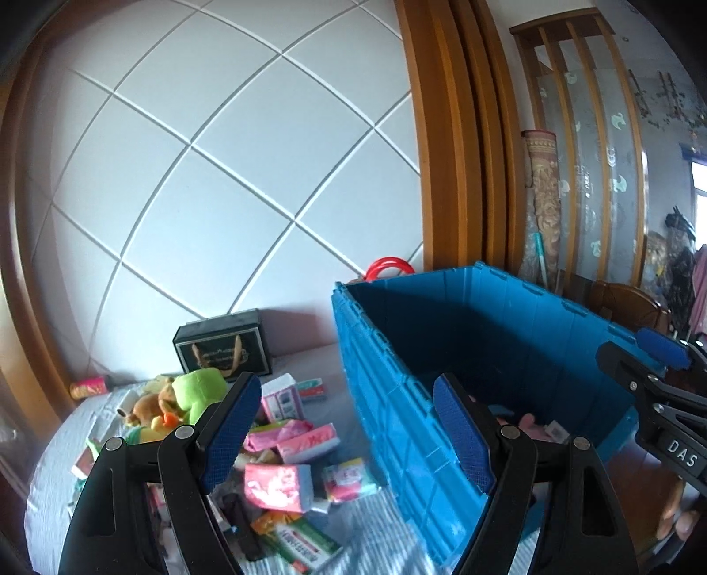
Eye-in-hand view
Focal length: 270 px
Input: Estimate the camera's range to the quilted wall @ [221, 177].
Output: It's roughly 691 mm from the lens.
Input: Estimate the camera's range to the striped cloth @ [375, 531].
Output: It's roughly 341 mm from the lens.
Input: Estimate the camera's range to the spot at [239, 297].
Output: It's roughly 828 mm from the lens.
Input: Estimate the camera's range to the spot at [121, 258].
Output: It's roughly 641 mm from the lens.
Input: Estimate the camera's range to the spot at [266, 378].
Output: It's roughly 786 mm from the lens.
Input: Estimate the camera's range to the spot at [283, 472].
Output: It's roughly 379 mm from the lens.
